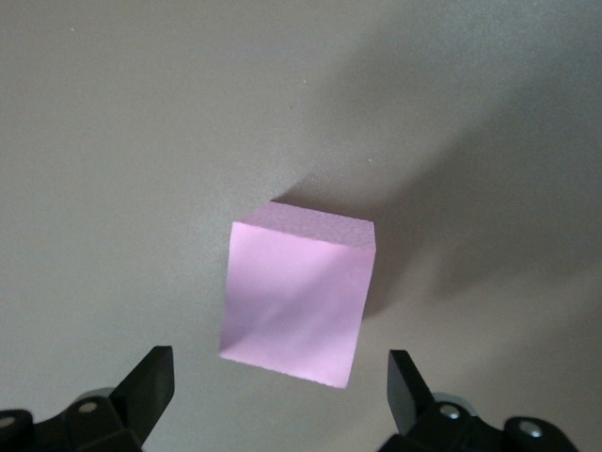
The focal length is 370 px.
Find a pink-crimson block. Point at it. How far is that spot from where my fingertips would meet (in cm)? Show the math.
Where the fingertips would meet: at (281, 368), depth ≈ 16.4 cm
Pink-crimson block: at (299, 263), depth ≈ 14.9 cm
Ahead = object depth − fingertip depth = 14.9 − 16.4 = -1.5 cm
Right of the fingertips ≈ 0.9 cm
Down from the fingertips ≈ -4.9 cm
Straight-line distance = √(ahead² + right² + down²) = √((-1.5)² + 0.9² + (-4.9)²) = 5.2 cm
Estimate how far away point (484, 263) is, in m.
0.194
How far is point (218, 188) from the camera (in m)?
0.210
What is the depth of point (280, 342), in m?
0.158
